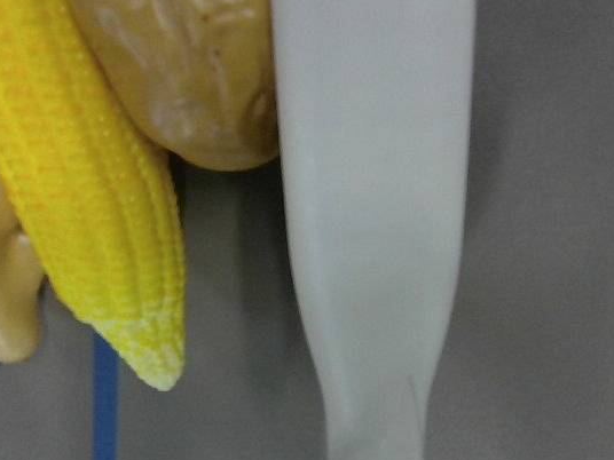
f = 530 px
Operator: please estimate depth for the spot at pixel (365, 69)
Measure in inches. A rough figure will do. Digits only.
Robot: 4
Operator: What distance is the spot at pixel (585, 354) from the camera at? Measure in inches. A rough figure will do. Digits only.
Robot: 7
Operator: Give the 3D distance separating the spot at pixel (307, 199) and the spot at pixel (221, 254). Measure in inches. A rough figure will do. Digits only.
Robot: 3
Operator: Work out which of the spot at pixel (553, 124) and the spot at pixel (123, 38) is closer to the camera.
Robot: spot at pixel (123, 38)
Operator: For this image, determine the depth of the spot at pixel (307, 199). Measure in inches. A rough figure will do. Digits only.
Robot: 4
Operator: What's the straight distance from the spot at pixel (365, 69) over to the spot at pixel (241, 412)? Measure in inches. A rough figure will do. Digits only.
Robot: 6
